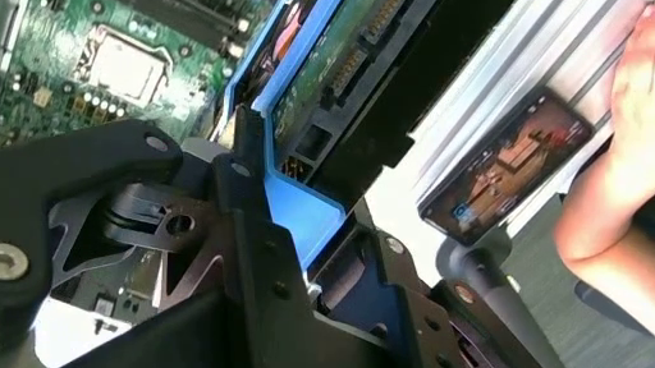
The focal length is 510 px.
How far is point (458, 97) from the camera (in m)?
0.459
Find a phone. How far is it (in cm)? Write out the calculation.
Pixel: (528, 146)
Edges: (440, 229), (568, 108)
Apparent size = sqrt((568 - 440)^2 + (229 - 108)^2) = 176 px
Actual size: about 16.0 cm
Depth = focal length * actual size / apparent size = 510 * 16.0 / 176 = 46.4 cm
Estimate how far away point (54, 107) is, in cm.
43.8
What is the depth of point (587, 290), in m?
0.727
